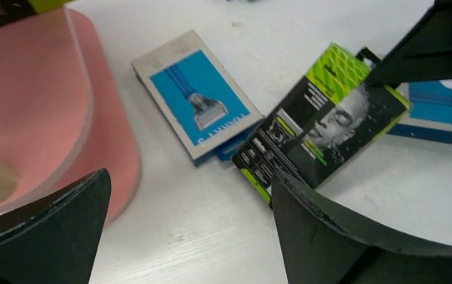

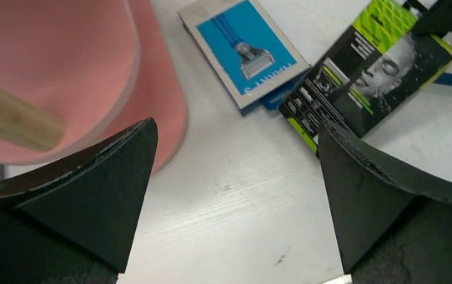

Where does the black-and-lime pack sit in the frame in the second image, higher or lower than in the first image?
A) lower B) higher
B)

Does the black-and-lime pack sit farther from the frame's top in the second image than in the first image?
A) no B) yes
A)

